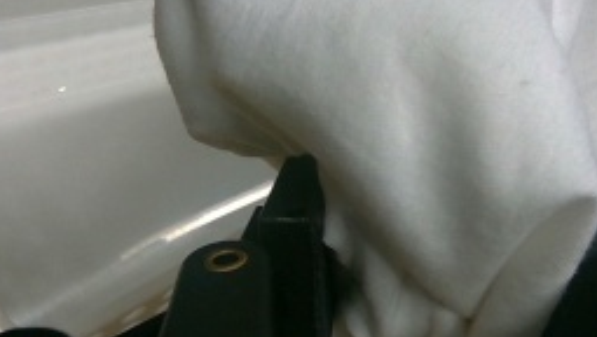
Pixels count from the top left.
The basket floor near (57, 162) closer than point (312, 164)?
no
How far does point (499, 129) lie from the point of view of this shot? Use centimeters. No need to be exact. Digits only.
7
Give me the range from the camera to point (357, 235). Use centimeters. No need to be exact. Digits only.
8
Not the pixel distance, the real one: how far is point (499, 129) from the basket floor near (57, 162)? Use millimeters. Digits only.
240
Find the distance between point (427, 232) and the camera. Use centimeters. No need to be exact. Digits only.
7
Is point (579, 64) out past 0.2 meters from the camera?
no
